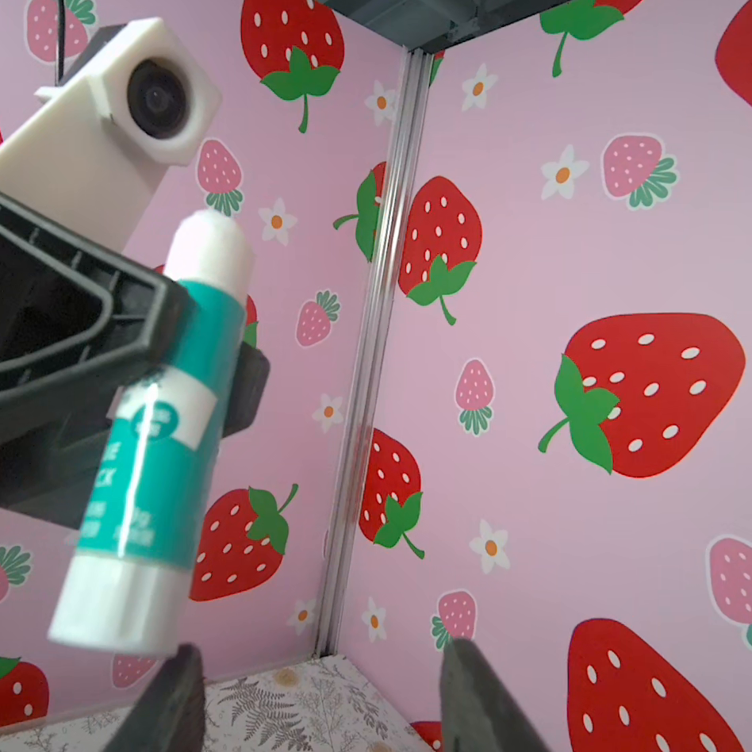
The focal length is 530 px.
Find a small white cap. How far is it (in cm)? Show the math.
Position in the image: (124, 596)
Edges: (61, 593), (177, 618)
Size in pixels = sqrt((177 - 61)^2 + (618 - 593)^2) = 119 px
Actual size: about 2.0 cm
Distance = focal length * actual size / size in pixels = 530 * 2.0 / 119 = 8.9 cm
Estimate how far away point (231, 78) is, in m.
0.736
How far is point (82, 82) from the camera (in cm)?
17.5
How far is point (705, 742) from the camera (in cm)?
49.1
